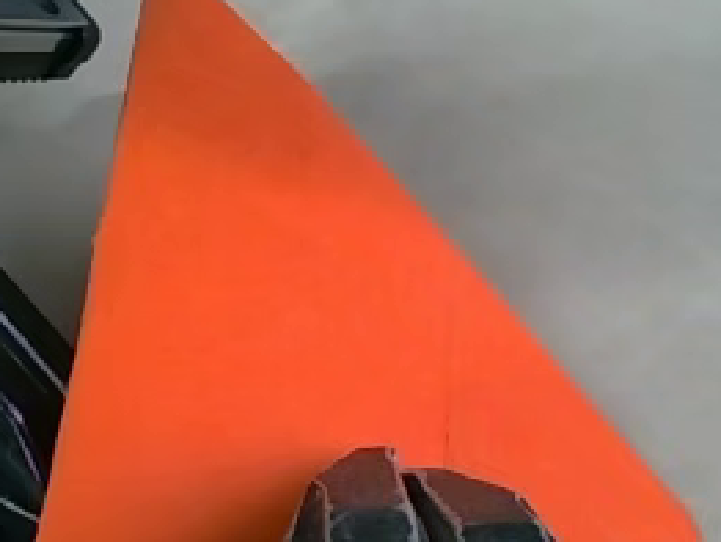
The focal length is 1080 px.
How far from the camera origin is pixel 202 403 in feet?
0.337

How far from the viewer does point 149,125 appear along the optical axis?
0.126 m

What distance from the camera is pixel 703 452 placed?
0.143m

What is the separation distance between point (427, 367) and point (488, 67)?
0.086 meters

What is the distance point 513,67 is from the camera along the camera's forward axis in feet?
0.636

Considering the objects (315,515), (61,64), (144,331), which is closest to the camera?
(315,515)

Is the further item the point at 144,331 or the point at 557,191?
the point at 557,191

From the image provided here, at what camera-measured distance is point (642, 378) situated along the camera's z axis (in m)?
0.151

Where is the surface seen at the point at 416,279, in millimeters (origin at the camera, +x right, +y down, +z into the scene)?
(7, 1, 135)

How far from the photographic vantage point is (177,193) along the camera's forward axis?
119mm

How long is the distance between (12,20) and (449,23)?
0.288ft

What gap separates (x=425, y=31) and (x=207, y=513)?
0.420 ft

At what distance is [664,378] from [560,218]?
32 mm

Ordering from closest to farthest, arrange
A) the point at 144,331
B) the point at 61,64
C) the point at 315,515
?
the point at 315,515, the point at 144,331, the point at 61,64

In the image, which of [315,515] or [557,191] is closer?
[315,515]

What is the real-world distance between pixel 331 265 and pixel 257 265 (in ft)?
0.037

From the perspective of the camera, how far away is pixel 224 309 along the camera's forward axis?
11.1 centimetres

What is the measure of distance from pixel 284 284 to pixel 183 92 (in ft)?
0.098

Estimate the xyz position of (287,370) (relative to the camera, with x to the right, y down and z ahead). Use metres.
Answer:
(-0.007, 0.010, 0.110)

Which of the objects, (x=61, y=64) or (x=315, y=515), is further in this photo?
(x=61, y=64)

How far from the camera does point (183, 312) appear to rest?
10.9 centimetres

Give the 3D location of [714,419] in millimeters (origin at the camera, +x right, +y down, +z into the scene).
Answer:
(48, 20, 146)

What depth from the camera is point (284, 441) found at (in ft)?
0.341
